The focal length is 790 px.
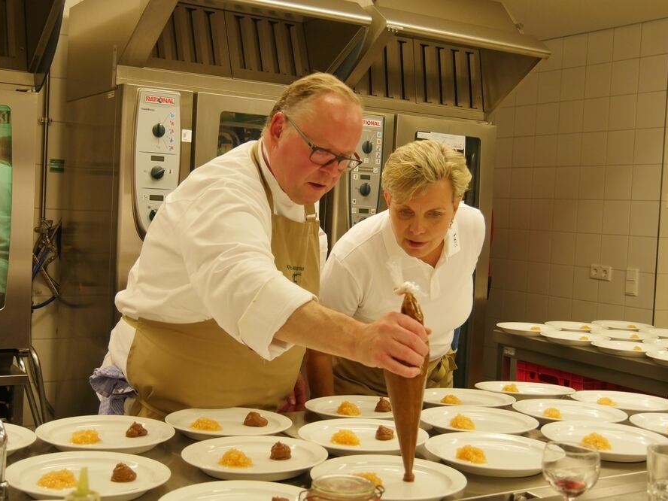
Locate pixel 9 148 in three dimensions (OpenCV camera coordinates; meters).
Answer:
(-1.19, -0.37, 2.90)

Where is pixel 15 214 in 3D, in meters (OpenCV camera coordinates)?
(-1.17, -0.13, 2.91)

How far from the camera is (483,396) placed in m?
2.33

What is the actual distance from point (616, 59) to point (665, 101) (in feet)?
1.58

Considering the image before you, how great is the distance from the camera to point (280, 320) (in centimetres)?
154

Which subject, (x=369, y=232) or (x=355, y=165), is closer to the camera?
(x=355, y=165)

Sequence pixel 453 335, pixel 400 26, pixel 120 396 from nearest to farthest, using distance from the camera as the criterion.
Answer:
pixel 120 396, pixel 453 335, pixel 400 26

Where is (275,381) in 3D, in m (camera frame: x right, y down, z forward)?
(-0.16, 0.35, 2.12)

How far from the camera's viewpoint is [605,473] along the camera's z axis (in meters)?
1.70

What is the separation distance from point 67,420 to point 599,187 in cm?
422

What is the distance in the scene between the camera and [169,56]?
134 inches

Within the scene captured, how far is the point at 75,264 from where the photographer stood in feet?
11.5

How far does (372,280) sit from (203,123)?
1115 millimetres

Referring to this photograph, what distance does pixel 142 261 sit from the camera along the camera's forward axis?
2067 millimetres

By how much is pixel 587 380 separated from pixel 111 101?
2330mm

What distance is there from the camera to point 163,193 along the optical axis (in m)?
3.08

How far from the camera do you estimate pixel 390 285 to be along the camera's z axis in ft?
8.16

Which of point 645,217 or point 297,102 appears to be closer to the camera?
point 297,102

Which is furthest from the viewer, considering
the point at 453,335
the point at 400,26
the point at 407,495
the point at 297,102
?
the point at 400,26

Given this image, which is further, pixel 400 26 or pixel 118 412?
pixel 400 26

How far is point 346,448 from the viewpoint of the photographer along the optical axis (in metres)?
1.68

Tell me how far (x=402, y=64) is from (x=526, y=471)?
2865 mm

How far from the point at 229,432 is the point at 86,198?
1925mm
